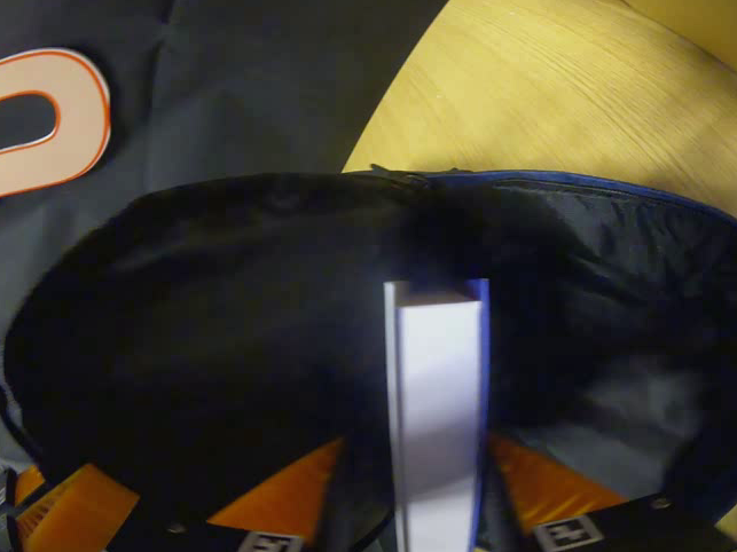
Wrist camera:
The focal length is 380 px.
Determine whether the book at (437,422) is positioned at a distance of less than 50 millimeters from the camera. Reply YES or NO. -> NO
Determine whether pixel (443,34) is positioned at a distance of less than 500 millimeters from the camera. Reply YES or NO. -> YES
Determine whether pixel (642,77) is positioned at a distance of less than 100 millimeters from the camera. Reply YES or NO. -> NO
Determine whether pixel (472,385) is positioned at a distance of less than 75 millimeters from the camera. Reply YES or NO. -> NO
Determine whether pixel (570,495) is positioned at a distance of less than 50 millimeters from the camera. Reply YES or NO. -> NO
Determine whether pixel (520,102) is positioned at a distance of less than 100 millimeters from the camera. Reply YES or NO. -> NO
